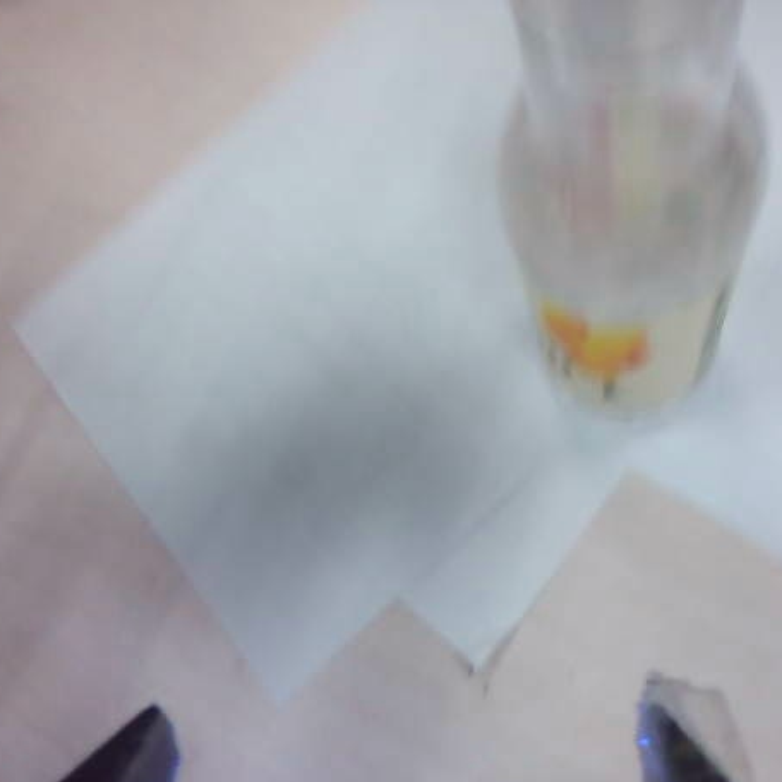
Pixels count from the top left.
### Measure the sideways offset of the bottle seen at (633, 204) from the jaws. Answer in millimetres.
40 millimetres right.

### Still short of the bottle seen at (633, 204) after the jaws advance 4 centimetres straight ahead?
yes

